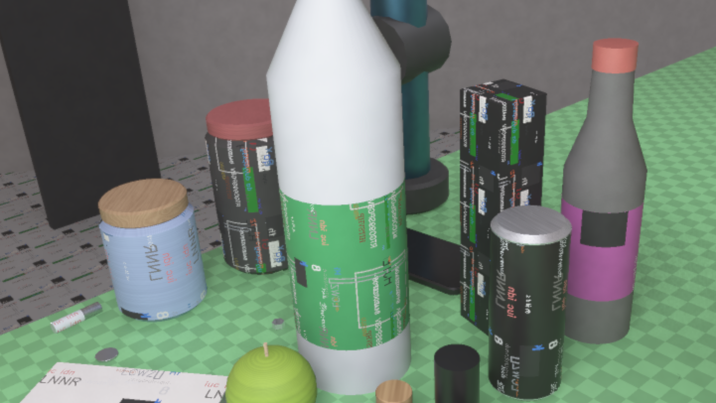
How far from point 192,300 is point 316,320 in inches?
6.84

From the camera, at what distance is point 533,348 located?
518 mm

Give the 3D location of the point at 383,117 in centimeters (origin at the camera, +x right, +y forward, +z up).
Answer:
(1.6, 48.5, 5.3)

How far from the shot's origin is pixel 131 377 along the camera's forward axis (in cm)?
57.1

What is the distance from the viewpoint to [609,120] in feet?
1.759

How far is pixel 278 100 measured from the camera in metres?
0.485

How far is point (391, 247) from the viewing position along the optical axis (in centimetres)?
52.5

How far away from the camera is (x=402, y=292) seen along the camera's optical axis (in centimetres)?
55.1

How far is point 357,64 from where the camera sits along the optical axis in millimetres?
468

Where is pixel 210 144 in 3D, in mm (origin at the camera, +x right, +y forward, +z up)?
(-133, 689, 51)

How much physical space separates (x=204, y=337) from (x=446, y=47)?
1.275ft

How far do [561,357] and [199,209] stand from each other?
2469mm

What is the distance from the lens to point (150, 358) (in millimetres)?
619

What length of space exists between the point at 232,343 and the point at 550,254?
0.280 meters

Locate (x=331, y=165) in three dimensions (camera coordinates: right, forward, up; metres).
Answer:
(-0.017, 0.485, 0.023)

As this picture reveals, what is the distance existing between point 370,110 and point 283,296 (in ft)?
0.888

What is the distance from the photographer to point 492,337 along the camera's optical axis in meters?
0.538
